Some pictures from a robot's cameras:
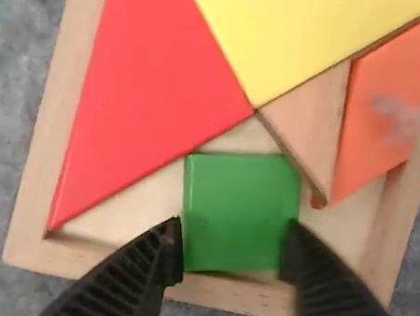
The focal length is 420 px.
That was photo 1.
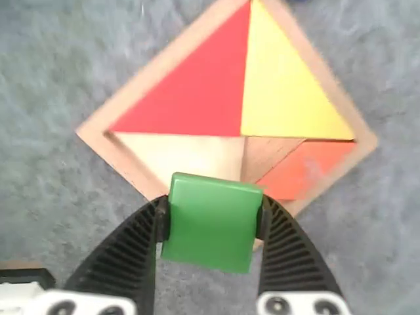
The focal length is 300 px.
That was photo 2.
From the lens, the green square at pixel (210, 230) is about 13cm away.
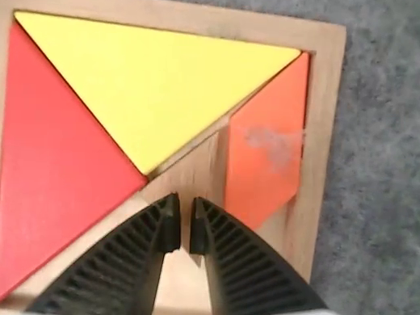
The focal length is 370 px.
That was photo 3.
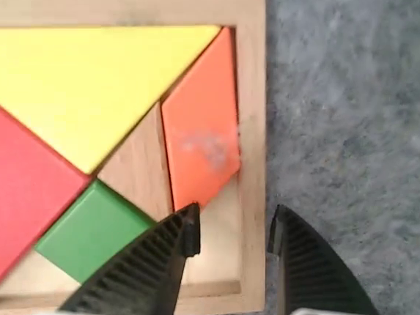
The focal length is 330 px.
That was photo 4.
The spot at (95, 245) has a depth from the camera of 13cm.
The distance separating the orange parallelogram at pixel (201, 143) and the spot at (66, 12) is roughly 6cm.
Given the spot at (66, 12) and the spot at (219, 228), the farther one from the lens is the spot at (219, 228).
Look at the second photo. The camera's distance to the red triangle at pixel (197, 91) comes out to 16cm.
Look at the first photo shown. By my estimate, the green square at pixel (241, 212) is 13cm from the camera.
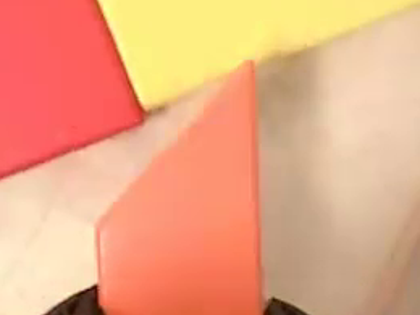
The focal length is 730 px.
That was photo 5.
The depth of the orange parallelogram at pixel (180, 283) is 12cm.
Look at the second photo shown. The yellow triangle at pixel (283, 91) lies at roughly 16cm from the camera.
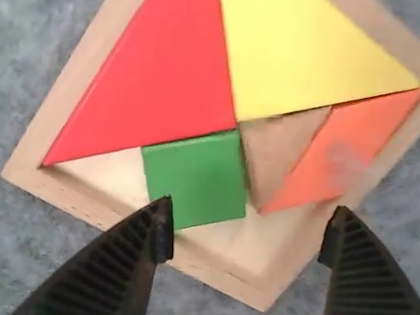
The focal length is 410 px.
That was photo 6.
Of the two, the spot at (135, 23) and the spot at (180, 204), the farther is the spot at (180, 204).
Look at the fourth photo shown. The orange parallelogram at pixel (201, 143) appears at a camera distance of 12cm.
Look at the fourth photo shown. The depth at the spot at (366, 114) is 13cm.
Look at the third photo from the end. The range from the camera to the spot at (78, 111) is 12cm.
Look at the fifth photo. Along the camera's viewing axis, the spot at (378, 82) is 13cm out.
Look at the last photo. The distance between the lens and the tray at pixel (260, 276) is 19cm.
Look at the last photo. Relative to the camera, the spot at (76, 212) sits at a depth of 16cm.
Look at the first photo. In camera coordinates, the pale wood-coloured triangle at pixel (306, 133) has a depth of 13cm.
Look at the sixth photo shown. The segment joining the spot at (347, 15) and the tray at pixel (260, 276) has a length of 12cm.
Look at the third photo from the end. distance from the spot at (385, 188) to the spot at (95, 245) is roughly 12cm
